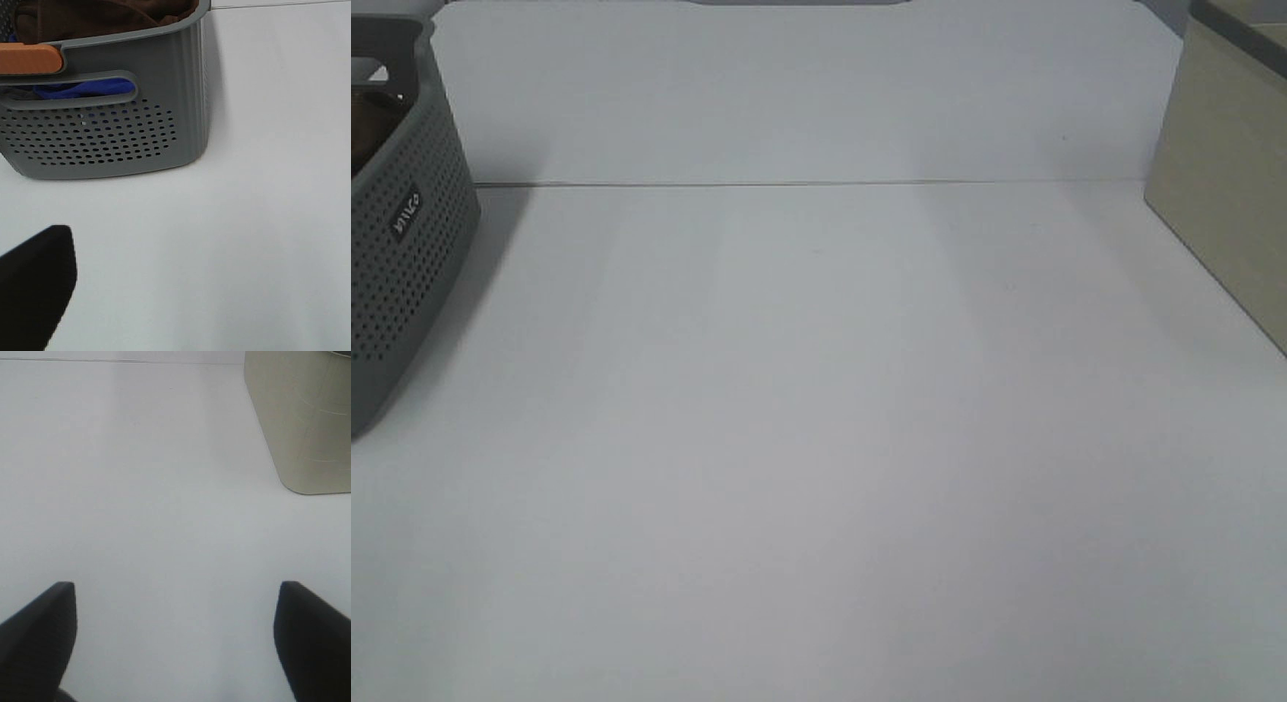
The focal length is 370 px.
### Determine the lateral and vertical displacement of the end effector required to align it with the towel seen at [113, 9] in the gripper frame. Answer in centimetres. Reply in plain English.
13.2 cm left and 7.2 cm up to line up with the towel seen at [113, 9].

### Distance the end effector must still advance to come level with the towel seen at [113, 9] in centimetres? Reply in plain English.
40.2 cm ahead.

